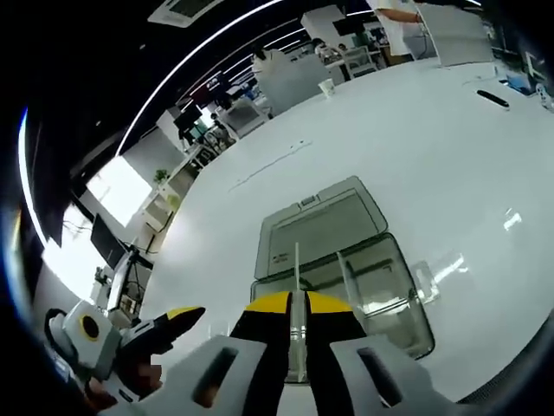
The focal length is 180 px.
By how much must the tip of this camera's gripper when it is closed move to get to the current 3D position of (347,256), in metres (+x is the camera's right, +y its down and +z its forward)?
(0.045, -0.010, 0.047)

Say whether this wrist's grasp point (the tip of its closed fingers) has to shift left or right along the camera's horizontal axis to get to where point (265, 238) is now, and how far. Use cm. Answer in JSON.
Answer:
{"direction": "left", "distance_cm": 5.1}

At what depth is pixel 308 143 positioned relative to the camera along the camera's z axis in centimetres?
48.1

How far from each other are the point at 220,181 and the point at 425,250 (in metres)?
0.71

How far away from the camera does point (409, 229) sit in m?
0.19

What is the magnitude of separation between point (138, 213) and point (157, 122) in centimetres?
313.1

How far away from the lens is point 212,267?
0.35m

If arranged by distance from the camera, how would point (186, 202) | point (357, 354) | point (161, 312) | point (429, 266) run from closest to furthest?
point (357, 354), point (429, 266), point (161, 312), point (186, 202)

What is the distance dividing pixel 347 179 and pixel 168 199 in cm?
430.8

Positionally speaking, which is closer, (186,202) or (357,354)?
(357,354)

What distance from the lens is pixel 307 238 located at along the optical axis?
0.781ft

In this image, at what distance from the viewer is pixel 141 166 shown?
392.6 cm

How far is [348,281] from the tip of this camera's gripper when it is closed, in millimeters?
48

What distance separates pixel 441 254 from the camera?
0.468ft

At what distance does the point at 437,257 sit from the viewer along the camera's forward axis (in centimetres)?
14.4

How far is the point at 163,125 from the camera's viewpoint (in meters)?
4.41

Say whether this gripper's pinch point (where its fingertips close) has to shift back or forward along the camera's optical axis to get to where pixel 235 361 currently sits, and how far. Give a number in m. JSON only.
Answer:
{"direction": "back", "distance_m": 0.084}

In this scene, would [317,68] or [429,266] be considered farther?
[317,68]

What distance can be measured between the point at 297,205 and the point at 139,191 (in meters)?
5.44

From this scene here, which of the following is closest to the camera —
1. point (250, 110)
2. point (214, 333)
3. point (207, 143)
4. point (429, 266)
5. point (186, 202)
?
point (429, 266)

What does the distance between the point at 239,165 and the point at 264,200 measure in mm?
350

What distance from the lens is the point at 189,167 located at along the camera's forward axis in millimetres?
3873

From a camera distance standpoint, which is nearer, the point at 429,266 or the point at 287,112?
the point at 429,266

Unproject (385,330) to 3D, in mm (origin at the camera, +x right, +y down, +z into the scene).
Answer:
(91, 115, 132)

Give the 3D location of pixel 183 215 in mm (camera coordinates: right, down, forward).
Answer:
(-493, 17, 727)

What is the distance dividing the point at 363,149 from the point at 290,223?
0.689 ft

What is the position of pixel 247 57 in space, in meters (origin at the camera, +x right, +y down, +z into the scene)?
(-1.340, -4.628, 3.919)
